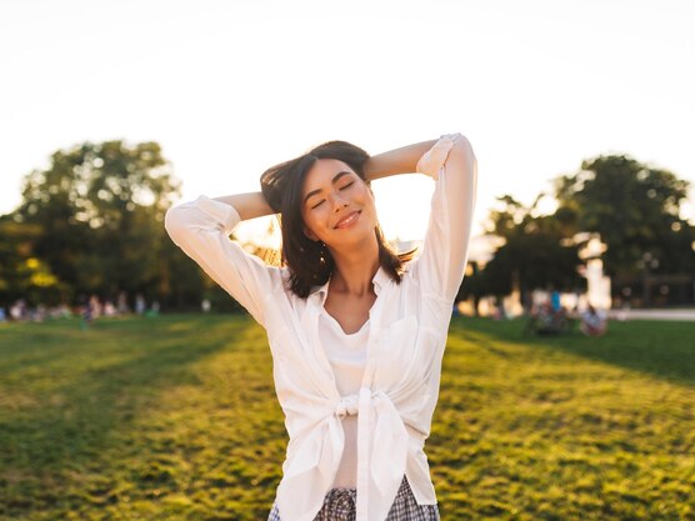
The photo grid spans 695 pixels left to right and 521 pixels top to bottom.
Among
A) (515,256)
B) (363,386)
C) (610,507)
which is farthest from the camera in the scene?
(515,256)

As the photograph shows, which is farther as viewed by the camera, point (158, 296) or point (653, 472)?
point (158, 296)

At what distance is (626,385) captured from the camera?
1058cm

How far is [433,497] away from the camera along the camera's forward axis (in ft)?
6.18

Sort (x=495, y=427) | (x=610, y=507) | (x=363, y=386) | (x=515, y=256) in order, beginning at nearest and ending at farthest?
(x=363, y=386) < (x=610, y=507) < (x=495, y=427) < (x=515, y=256)

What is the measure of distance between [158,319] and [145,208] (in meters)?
15.3

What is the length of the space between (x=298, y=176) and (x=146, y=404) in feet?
25.2

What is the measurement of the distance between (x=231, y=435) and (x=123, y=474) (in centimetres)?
152

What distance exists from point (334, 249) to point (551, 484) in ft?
14.2

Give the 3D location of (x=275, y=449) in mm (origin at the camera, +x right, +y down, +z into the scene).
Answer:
(-670, 1760, 6698)

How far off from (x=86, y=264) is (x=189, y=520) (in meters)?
45.5

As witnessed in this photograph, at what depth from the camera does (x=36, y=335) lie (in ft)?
73.7

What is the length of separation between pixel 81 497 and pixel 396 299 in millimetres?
4335

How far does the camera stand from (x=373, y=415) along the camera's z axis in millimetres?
1754

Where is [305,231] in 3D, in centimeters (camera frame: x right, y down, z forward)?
(-12, -8, 210)

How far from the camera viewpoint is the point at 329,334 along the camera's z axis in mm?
1898

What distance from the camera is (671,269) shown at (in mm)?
53870

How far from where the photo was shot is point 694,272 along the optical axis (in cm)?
5338

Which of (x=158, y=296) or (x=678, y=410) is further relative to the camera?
(x=158, y=296)

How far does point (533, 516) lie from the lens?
501 cm

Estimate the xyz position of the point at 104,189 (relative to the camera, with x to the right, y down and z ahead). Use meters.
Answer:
(-17.13, -5.02, 50.51)

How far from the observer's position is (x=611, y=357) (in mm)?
14727

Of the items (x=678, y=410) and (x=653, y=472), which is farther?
(x=678, y=410)
